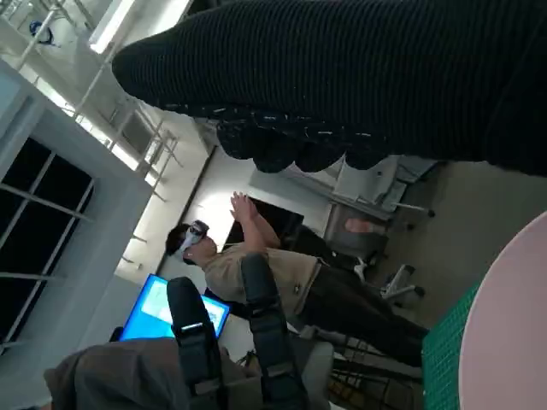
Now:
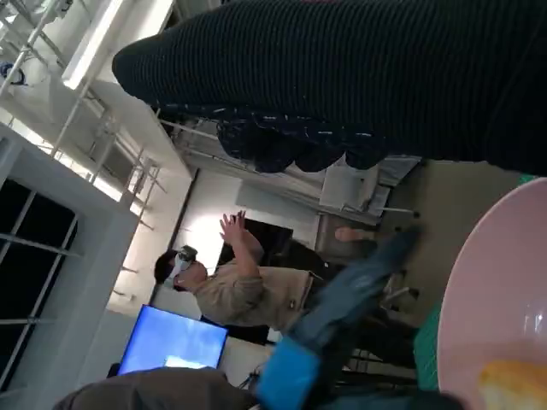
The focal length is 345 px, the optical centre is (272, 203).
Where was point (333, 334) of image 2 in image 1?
moved
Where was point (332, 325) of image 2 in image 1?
moved
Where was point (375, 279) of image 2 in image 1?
moved
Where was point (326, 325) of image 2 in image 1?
moved
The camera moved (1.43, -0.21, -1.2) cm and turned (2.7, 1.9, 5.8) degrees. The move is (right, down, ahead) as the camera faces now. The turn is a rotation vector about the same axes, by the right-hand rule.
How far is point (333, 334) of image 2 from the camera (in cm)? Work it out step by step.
Match in image 1: it moved, so can't triangulate
Depth by eye ≈ 17.7 cm
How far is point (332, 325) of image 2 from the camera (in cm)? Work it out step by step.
Match in image 1: it moved, so can't triangulate
Depth by eye ≈ 17.8 cm
